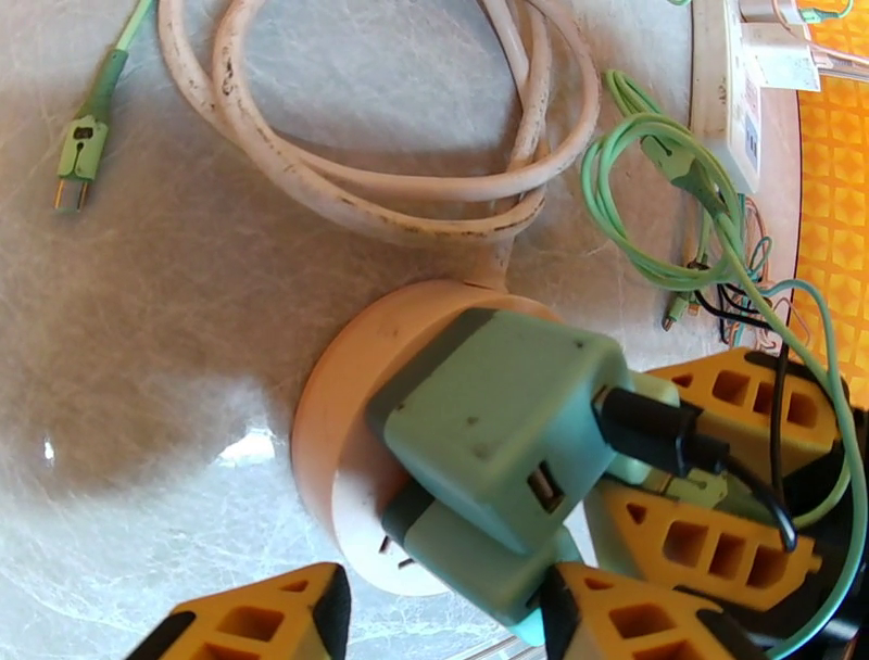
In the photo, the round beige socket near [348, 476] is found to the left of the gripper.
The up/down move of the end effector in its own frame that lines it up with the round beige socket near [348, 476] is 12 millimeters up.
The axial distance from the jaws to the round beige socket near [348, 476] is 19 millimeters.
